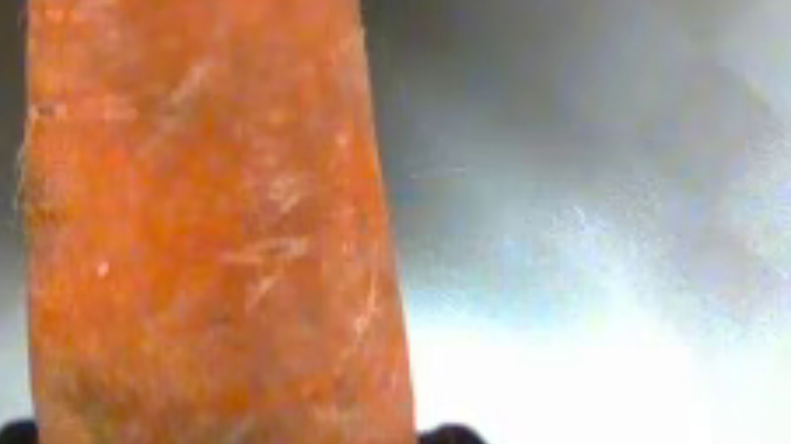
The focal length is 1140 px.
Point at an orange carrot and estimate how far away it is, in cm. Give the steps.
Location: (222, 382)
Edge pixels: (33, 97), (364, 65)
Apparent size = √((364 − 33)² + (97 − 65)²) = 333 px
Actual size ≈ 2.3 cm
Distance = focal length × actual size ÷ apparent size = 1140 × 2.3 ÷ 333 = 7.9 cm
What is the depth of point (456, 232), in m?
0.124
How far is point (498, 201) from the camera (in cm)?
12.3
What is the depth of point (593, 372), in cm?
12.7
